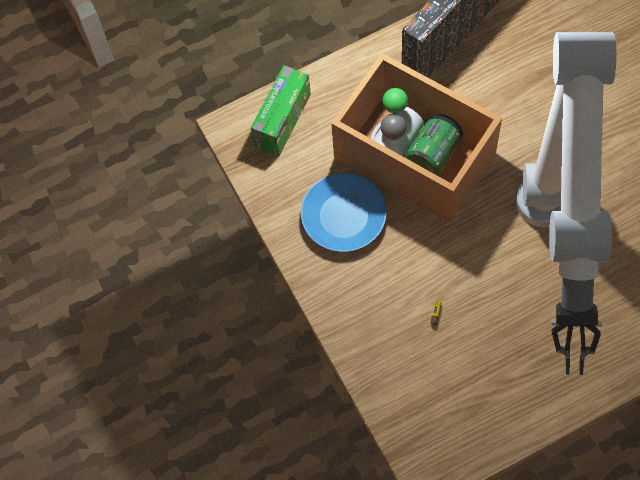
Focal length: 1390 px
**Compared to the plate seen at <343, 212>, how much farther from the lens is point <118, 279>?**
Point <118, 279> sits deeper in the scene than the plate seen at <343, 212>, by 0.95 m.

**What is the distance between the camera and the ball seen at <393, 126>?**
The ball seen at <393, 126> has a depth from the camera of 2.98 m.

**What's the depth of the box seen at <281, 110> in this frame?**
In this image, the depth of the box seen at <281, 110> is roughly 3.05 m.

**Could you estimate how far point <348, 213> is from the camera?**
Seen from the camera, point <348, 213> lies at a depth of 3.05 m.

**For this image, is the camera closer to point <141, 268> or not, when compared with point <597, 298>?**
no

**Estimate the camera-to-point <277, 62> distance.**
From the viewpoint of this photo, point <277, 62> is 4.26 m away.

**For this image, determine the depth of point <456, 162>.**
Along the camera's viewing axis, point <456, 162> is 3.09 m out.

